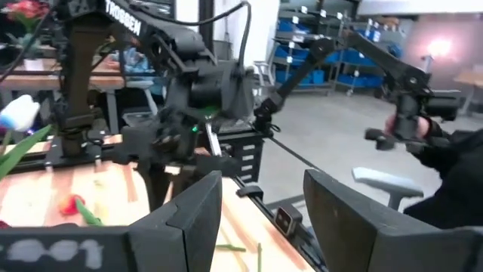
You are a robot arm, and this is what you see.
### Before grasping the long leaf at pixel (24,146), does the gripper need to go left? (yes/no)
yes

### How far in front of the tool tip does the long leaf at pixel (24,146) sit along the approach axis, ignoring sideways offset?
about 205 millimetres

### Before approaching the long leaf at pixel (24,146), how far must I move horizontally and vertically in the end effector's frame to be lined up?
306 millimetres left; 66 millimetres down

